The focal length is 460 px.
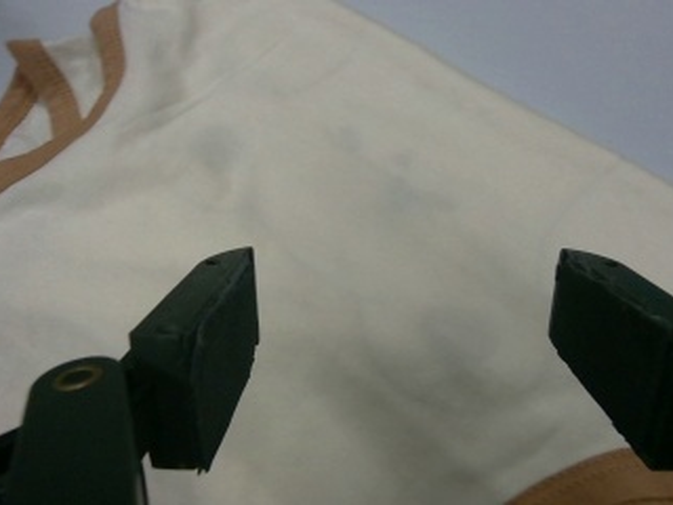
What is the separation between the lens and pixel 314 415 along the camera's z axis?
133 millimetres

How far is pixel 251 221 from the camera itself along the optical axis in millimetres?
163

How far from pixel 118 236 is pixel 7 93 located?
91 millimetres

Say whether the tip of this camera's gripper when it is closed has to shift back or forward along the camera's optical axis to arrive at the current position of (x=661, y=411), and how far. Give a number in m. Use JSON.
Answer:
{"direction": "back", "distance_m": 0.048}

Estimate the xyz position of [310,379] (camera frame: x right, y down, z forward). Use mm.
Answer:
(-8, 38, 138)

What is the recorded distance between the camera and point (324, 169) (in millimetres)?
172

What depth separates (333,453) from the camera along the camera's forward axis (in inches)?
5.04

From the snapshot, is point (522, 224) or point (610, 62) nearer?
point (522, 224)

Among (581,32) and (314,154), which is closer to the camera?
(314,154)

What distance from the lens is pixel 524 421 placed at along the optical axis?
0.418 feet

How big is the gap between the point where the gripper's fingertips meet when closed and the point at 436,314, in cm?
3.8

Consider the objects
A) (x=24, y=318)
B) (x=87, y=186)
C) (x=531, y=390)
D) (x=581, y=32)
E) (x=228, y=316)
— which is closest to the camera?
(x=228, y=316)

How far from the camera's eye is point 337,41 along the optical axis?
0.20 metres

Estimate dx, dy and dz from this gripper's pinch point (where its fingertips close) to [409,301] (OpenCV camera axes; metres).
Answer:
(0.007, 0.009, 0.034)

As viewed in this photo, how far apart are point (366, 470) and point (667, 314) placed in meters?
0.09

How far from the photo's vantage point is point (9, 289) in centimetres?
15.8

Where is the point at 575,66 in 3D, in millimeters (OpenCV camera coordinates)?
(102, -80, 187)

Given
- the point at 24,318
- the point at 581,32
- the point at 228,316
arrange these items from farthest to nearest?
1. the point at 581,32
2. the point at 24,318
3. the point at 228,316

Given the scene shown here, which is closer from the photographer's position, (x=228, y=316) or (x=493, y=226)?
(x=228, y=316)

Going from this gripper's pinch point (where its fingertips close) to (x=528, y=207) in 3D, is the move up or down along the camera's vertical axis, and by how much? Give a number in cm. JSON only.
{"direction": "up", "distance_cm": 2.3}

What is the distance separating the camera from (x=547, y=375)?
0.435 ft

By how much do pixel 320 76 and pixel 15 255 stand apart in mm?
131

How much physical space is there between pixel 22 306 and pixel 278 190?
92mm

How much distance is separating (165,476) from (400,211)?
108 mm

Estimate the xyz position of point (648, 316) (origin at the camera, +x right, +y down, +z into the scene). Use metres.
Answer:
(0.047, 0.010, 0.066)

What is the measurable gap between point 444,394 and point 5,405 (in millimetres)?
129

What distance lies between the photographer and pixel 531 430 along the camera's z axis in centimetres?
12.6
